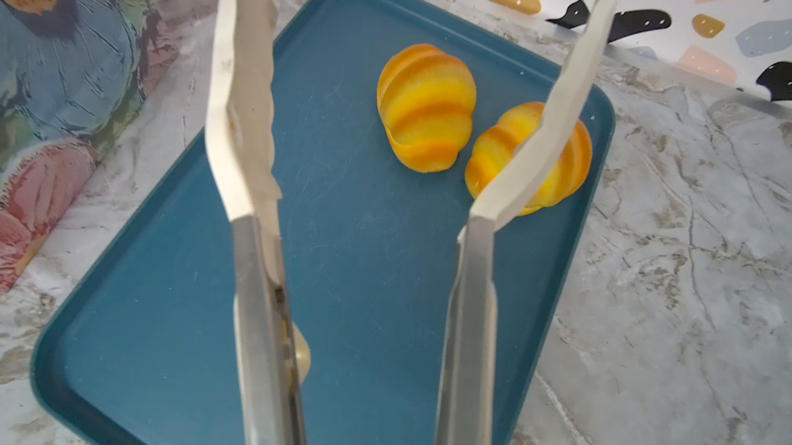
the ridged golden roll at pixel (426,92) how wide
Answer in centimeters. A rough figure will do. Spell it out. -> seven centimetres
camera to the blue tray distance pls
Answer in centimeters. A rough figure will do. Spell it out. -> twenty-one centimetres
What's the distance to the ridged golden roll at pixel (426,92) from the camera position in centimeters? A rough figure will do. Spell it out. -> twenty-three centimetres
